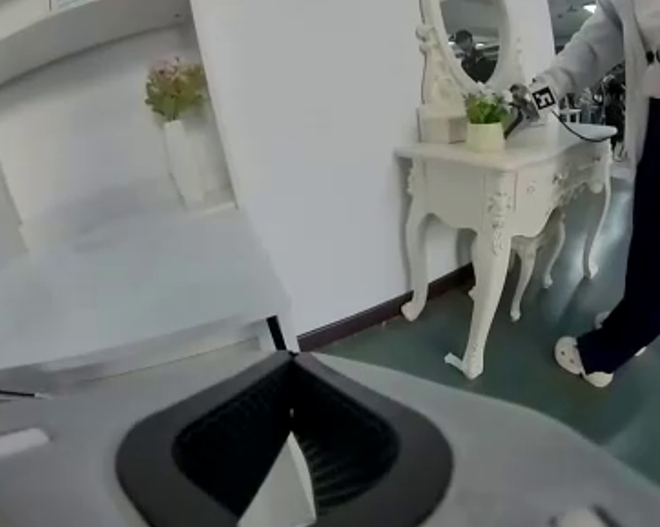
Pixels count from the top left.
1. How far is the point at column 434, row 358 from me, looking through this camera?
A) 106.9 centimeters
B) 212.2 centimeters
A) 106.9 centimeters
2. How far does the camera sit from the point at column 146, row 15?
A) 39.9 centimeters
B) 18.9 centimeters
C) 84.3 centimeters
A) 39.9 centimeters
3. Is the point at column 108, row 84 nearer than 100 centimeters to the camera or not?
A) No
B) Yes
B) Yes
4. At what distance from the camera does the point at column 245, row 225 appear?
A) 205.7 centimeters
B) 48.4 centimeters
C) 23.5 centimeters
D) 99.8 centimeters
B) 48.4 centimeters
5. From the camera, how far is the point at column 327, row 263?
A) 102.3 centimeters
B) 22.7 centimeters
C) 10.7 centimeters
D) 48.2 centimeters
A) 102.3 centimeters
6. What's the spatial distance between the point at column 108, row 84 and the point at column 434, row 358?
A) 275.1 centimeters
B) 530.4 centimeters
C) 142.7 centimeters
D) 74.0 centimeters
C) 142.7 centimeters
